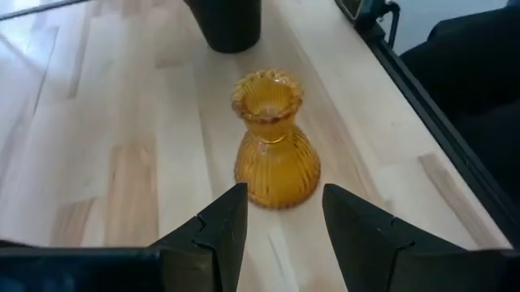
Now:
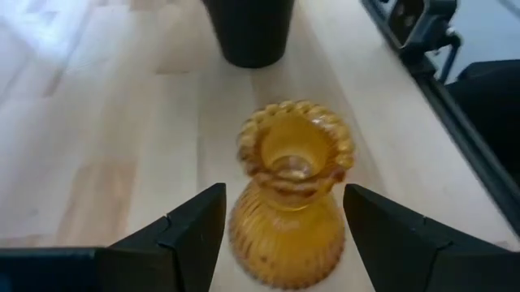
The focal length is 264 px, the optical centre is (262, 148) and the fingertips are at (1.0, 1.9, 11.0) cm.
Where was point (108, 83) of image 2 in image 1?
[118, 82]
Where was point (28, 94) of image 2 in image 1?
[54, 99]
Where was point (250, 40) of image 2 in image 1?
[230, 30]
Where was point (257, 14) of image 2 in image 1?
[233, 8]
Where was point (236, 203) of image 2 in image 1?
[238, 155]
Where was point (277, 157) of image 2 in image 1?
[259, 110]
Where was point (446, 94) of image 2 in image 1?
[392, 52]
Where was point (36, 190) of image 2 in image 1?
[82, 167]
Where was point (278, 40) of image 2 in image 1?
[254, 27]
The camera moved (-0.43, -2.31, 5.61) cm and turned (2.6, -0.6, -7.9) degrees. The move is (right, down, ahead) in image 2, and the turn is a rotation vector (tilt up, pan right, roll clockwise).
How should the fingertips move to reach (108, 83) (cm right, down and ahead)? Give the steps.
In image 1: (118, 82)
Lens distortion: small
With the camera's turn undone = (118, 82) rotated by (-2.6, 0.6, 7.9) degrees = (133, 76)
Parallax in x = 133 − 108 = 25 px
Pixels from centre = 133 − 262 = -129 px
Depth = (focal length × move right − pixels from centre × move ahead) ÷ parallax = (264 × (-0.43) − (-129) × 5.61) ÷ 25 = (-113.52 − (-723.69)) ÷ 25 = 610.17 ÷ 25 = 24.4 cm
Right of the camera ≈ -14.4 cm
Down from the camera ≈ -6.0 cm
From the fingertips = (right, down, depth) − fingertips = (-14.4, -6.0, 24.4) − (1.0, 1.9, 11.0) = (-15.4, -7.9, 13.4) cm
Would the fingertips close on that exact spot? no
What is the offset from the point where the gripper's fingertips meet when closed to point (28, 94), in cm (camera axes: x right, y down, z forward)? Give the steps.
In image 1: (54, 99)
Lens distortion: small
With the camera's turn undone = (54, 99) rotated by (-2.6, 0.6, 7.9) degrees = (68, 84)
Parallax in x = 68 − 28 = 40 px
Pixels from centre = 68 − 262 = -194 px
Depth = (focal length × move right − pixels from centre × move ahead) ÷ parallax = (264 × (-0.43) − (-194) × 5.61) ÷ 40 = (-113.52 − (-1088.34)) ÷ 40 = 974.82 ÷ 40 = 24.4 cm
Right of the camera ≈ -22.0 cm
Down from the camera ≈ -5.1 cm
From the fingertips = (right, down, depth) − fingertips = (-22.0, -5.1, 24.4) − (1.0, 1.9, 11.0) = (-23.0, -7.0, 13.4) cm
Would the fingertips close on that exact spot? no
